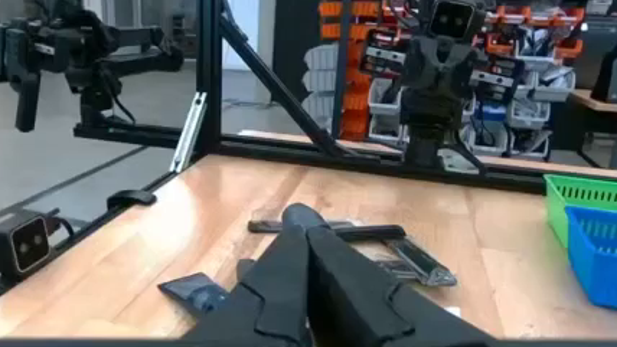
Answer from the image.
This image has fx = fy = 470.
the spot at column 529, row 94 depth (cm): 206.2
the spot at column 338, row 304 depth (cm): 7.7
the spot at column 440, row 251 depth (cm): 53.4
the spot at column 303, row 167 depth (cm): 76.9
the spot at column 330, row 331 depth (cm): 8.2
the spot at column 528, row 81 depth (cm): 208.6
measured distance the spot at column 338, row 304 to the spot at column 529, row 94 (cm): 221.3
